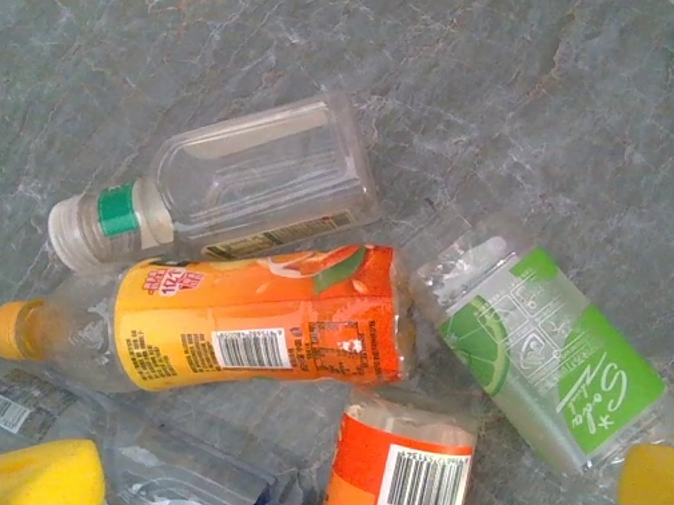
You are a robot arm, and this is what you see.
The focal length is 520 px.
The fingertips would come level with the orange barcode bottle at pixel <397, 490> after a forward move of seven centimetres.
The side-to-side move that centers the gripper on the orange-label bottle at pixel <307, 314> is two centimetres left.
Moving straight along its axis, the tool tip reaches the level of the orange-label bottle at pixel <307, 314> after twelve centimetres.
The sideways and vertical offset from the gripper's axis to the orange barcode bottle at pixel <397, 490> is one centimetre right and nine centimetres down.
